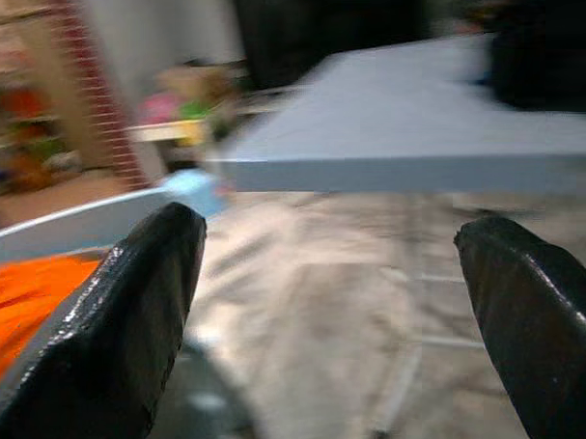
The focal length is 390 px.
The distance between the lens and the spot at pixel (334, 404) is ninety-one centimetres.
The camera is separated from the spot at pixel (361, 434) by eighty-five centimetres.
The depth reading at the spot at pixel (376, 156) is forty centimetres.
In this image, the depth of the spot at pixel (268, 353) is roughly one hundred seven centimetres.
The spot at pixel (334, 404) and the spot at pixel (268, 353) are twenty-four centimetres apart.
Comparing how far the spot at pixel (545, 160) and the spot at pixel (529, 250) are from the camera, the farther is the spot at pixel (545, 160).
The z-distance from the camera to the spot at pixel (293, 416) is ninety-one centimetres.
